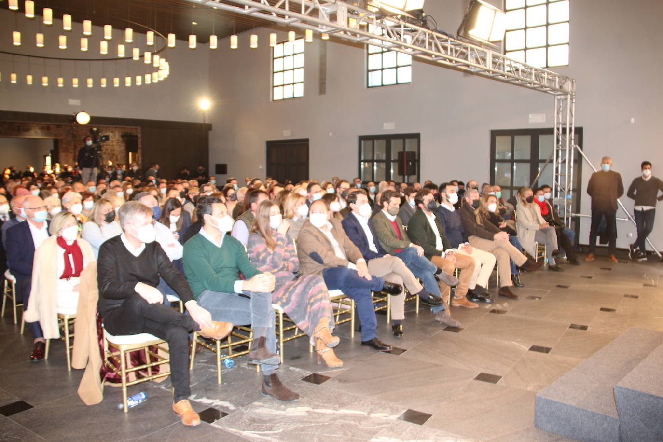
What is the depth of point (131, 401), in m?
3.254
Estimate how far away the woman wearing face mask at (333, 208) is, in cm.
512.1
